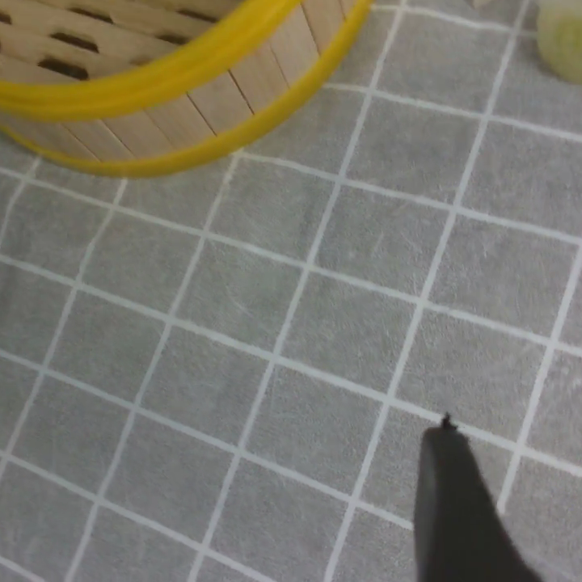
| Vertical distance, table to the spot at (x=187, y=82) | 2.2 inches |
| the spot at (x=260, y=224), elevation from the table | 0.0 inches |
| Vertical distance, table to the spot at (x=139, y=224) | 0.0 inches |
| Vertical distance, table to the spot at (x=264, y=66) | 1.5 inches |
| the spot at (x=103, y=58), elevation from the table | 1.1 inches |
